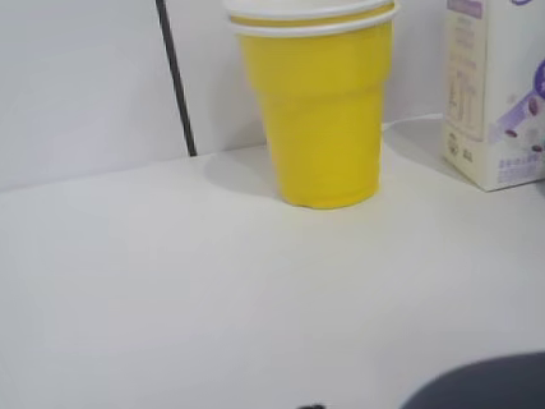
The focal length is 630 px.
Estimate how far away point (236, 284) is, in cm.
23.6
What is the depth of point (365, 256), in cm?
24.8
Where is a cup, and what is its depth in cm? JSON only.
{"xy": [318, 77], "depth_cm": 24.7}
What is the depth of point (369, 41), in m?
0.248
